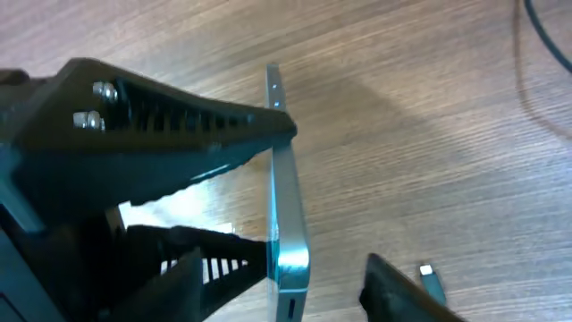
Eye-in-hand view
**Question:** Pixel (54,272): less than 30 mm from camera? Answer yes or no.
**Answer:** no

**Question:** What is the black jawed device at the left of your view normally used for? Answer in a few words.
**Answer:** Gripping and holding objects

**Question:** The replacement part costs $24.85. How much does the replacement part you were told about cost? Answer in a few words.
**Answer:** $24.85

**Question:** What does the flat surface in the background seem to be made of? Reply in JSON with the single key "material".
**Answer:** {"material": "wood"}

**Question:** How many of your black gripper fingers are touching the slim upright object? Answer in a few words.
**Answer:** Two fingers

